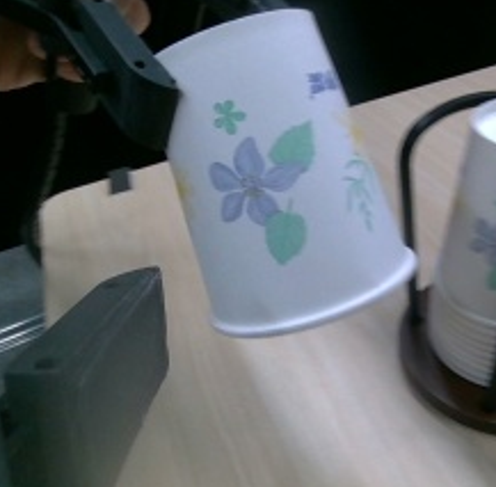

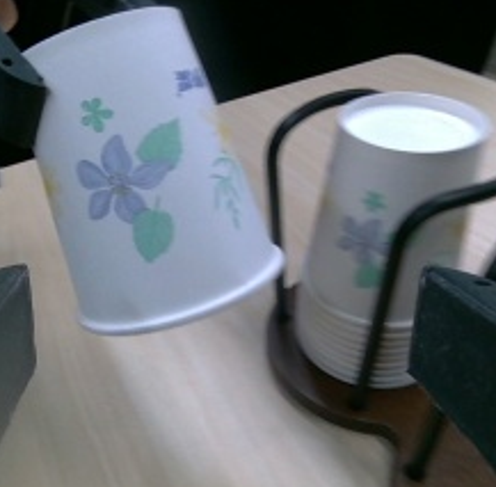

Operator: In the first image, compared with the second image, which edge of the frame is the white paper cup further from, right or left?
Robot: left
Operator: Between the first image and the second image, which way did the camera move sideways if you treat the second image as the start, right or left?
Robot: left
